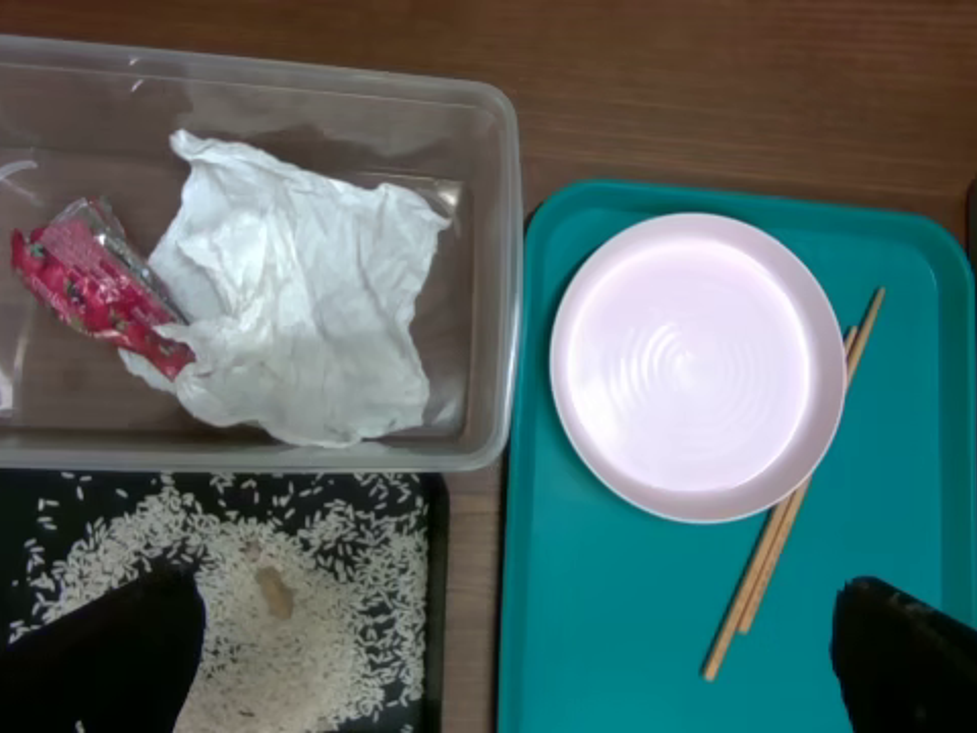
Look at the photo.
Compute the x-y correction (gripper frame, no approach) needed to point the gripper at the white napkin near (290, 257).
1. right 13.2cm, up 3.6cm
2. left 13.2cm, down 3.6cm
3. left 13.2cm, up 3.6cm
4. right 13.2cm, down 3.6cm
2.
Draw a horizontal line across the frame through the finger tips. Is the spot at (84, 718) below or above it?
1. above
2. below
2.
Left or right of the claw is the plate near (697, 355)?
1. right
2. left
1.
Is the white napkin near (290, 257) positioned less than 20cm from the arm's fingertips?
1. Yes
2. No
2.
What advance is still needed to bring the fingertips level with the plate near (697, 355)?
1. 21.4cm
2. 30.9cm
2.
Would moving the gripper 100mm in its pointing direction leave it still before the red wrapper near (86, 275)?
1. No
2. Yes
2.
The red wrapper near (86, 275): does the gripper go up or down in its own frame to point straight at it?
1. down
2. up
1.
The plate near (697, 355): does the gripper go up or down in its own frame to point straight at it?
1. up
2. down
2.
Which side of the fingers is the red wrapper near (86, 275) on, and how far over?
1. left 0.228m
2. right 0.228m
1.
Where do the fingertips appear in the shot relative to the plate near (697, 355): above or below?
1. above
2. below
2.
